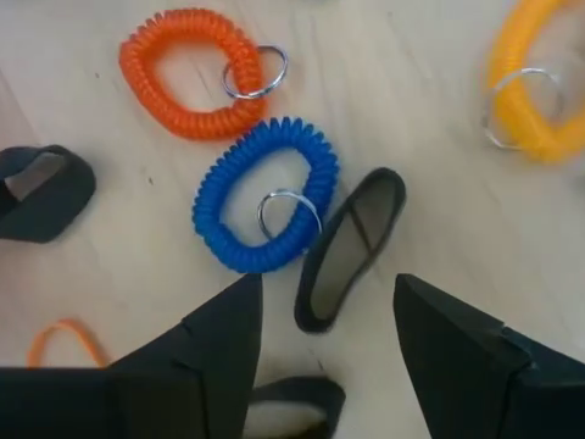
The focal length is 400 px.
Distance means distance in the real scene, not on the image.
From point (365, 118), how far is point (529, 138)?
51 millimetres

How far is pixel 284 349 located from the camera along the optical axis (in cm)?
14.6

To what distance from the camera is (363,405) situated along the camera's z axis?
0.461 ft

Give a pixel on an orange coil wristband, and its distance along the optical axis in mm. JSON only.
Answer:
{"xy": [194, 73], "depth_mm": 147}

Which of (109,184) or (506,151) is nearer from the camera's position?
(506,151)

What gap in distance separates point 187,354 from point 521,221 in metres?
0.11

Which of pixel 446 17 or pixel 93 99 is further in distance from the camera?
pixel 93 99

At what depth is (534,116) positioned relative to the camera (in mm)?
119

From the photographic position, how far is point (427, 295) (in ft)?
0.29

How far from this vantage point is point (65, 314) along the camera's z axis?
0.540ft

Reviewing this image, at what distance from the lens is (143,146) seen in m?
0.15

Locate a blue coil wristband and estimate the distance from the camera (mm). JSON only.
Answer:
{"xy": [267, 193], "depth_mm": 143}

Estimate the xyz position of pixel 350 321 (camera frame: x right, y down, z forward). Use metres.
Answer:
(0.021, 0.036, 0.140)

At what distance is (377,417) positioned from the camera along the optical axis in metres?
0.14

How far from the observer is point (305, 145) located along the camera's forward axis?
0.443ft

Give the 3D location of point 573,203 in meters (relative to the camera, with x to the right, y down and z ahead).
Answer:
(0.089, -0.005, 0.124)

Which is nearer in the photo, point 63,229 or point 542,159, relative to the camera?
point 542,159

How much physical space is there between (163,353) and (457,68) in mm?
122

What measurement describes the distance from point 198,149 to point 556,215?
125 mm
